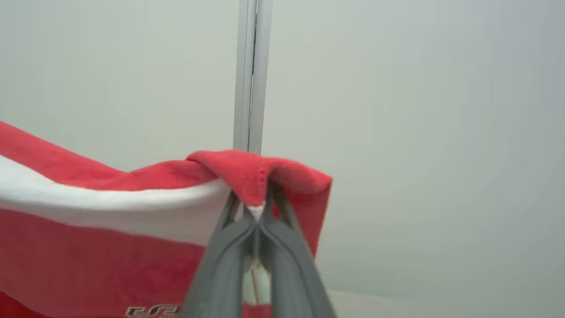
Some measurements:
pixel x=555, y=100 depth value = 630 millimeters.
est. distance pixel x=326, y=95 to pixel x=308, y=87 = 42 millimeters.
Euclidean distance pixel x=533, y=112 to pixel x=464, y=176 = 181 millimeters.
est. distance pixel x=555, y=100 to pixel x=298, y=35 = 539 millimeters.
